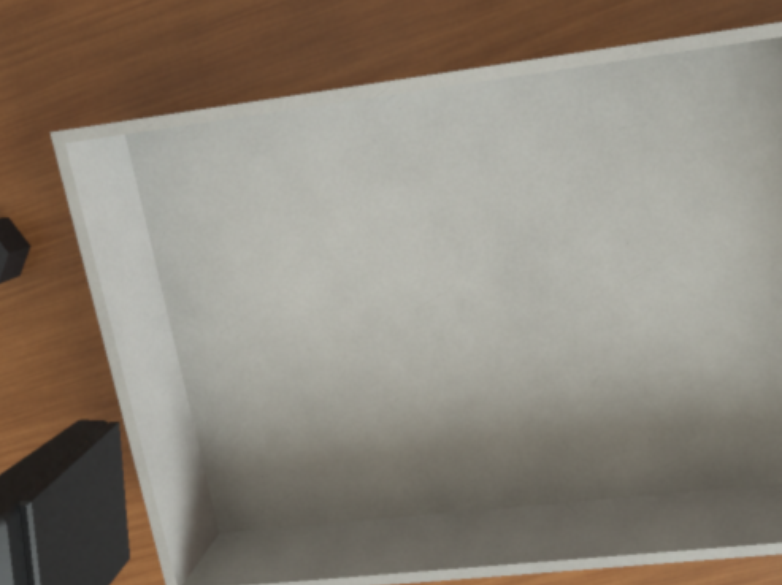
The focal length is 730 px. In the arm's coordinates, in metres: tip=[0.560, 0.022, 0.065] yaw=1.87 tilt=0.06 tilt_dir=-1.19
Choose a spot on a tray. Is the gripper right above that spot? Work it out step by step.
Tray: at (544, 305)
Where the gripper would land: (523, 272)
Error right in the image ≈ 0.005 m
Error up in the image ≈ -0.009 m
Image right, in the arm's axes = (cos(yaw), sin(yaw)) = (cos(1.87), sin(1.87)) = (-0.295, 0.956)
Image up, in the arm's axes = (-sin(yaw), cos(yaw)) = (-0.956, -0.295)
Move = error right * image right + error up * image up = 0.005 * (-0.295, 0.956) + (-0.009) * (-0.956, -0.295) = (0.007, 0.007) m
Target = tip + move = (0.560, 0.022) + (0.007, 0.007) = (0.567, 0.029) m
Length of the move = sqrt(0.007^2 + 0.007^2) = 0.010 m
Lined up (within 0.02 m)? 0.010 < 0.02, so yes
